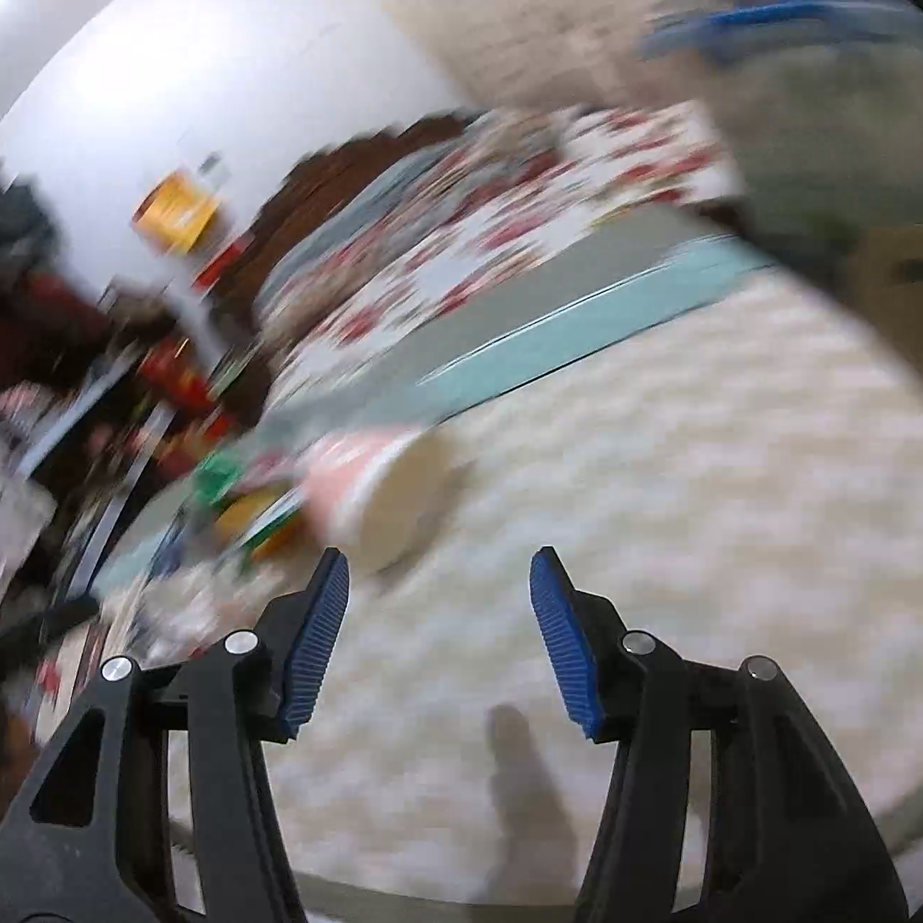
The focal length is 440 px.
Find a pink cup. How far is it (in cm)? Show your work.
Pixel: (382, 490)
Edge pixels: (329, 545), (411, 426)
Apparent size = sqrt((411 - 329)**2 + (545 - 426)**2) = 145 px
Actual size ~ 7.7 cm
Depth = focal length * actual size / apparent size = 440 * 7.7 / 145 = 23.4 cm
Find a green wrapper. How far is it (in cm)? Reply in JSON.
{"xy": [222, 473], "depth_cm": 40.5}
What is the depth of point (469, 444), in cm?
26.8
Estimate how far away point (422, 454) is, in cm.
23.0
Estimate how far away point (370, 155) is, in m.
1.882
